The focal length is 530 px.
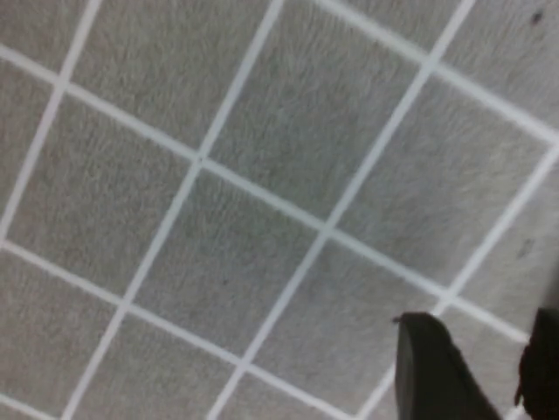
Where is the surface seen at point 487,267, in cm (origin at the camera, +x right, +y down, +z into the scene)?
(5.3, 1.3, 13.4)

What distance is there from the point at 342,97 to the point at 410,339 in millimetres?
58

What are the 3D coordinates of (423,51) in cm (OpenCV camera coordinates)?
(3.3, -3.7, 12.0)

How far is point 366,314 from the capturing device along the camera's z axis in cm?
13.8

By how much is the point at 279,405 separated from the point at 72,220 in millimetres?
75

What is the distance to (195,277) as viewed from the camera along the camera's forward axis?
0.137 m

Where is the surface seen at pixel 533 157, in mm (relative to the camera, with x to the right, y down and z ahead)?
(61, -14, 126)

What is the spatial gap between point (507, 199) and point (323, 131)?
0.156ft

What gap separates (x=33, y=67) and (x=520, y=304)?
133mm

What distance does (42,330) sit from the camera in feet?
0.468

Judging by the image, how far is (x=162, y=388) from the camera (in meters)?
0.146

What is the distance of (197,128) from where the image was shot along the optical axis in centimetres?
12.7

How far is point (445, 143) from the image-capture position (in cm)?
12.5

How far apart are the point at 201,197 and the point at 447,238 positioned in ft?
0.204

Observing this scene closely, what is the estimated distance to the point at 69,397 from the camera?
14.8cm

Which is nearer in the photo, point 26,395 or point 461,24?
point 461,24

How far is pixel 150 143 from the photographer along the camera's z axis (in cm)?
12.8

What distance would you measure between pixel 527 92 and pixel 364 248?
2.05 inches

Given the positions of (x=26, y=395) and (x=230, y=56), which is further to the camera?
(x=26, y=395)

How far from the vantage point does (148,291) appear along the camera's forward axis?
0.139m
